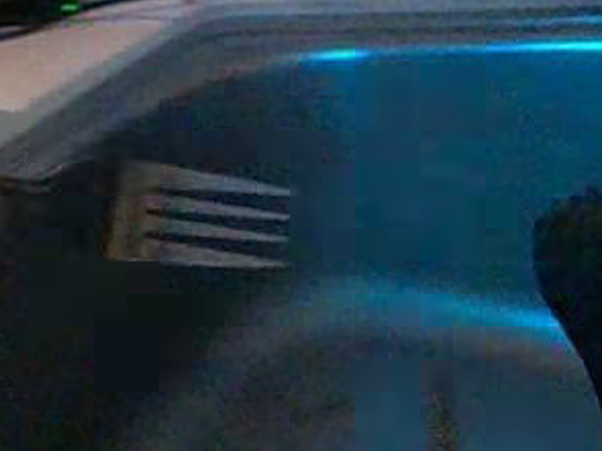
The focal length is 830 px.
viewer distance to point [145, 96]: 42.5 centimetres.
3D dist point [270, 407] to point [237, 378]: 2.5 centimetres.
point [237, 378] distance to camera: 46.9 centimetres.
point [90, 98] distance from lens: 43.1 centimetres.
